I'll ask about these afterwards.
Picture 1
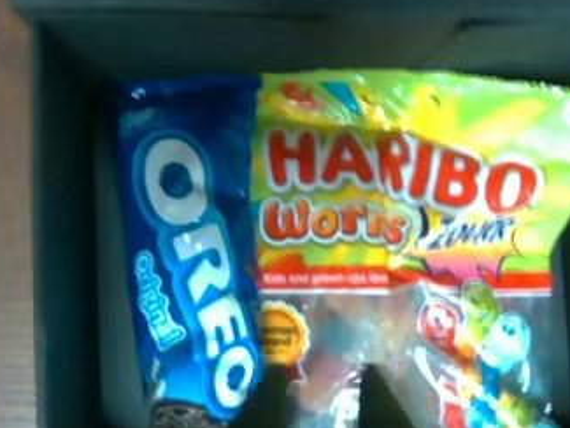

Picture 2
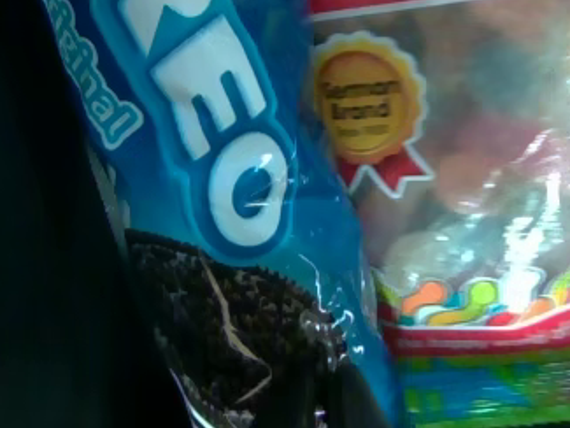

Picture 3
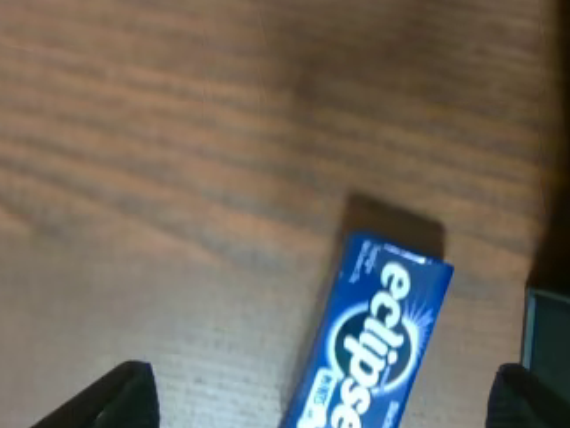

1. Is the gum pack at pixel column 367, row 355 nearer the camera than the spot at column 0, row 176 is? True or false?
true
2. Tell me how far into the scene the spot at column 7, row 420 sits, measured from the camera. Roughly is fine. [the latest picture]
225 mm
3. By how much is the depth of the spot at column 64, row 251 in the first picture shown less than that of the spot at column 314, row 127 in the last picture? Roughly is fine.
54 mm
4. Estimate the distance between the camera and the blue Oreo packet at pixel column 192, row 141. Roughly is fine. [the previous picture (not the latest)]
85 mm
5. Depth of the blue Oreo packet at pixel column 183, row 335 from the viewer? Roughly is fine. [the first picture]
177 mm
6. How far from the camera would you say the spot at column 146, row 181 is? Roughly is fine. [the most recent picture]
223 mm
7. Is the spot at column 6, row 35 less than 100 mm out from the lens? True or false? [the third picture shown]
false
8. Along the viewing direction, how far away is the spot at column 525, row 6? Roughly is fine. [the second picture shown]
94 mm
